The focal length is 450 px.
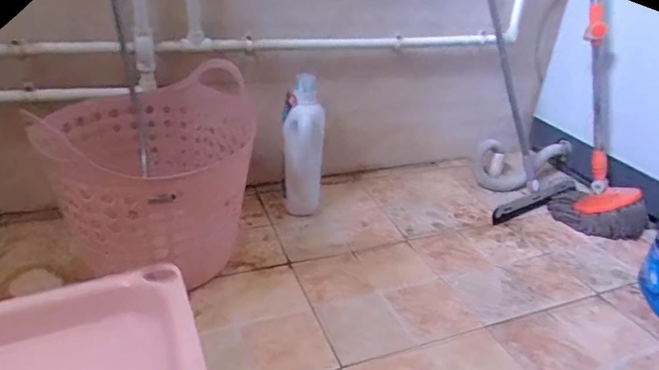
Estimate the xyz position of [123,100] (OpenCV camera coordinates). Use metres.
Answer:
(-0.424, -0.174, 0.933)

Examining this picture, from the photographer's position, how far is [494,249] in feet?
3.574

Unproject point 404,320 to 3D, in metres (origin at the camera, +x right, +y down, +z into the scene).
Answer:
(0.144, 0.261, 0.873)

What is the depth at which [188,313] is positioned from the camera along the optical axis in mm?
359

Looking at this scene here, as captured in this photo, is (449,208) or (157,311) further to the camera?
(449,208)

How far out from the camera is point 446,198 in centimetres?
127.1

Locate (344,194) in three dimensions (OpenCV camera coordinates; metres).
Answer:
(0.041, 0.026, 1.232)

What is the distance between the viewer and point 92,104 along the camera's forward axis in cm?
95.4

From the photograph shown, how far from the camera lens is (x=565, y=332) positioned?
848 mm

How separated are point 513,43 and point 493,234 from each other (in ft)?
1.669

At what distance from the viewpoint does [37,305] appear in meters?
0.377

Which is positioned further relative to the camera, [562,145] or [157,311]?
[562,145]

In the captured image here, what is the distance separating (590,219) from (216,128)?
96.4cm

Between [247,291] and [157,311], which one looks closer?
[157,311]

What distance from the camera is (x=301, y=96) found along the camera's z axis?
1.061 meters

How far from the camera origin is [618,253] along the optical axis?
3.599ft

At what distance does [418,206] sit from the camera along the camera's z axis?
1.238 metres

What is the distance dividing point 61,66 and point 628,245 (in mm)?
1334

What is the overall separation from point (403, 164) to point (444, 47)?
1.321ft

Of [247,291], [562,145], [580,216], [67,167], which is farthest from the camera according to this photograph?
[562,145]

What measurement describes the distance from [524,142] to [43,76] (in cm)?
132.8

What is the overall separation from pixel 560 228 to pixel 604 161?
0.226 meters

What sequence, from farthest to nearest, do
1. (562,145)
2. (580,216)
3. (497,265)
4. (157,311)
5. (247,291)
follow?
(562,145) → (580,216) → (497,265) → (247,291) → (157,311)
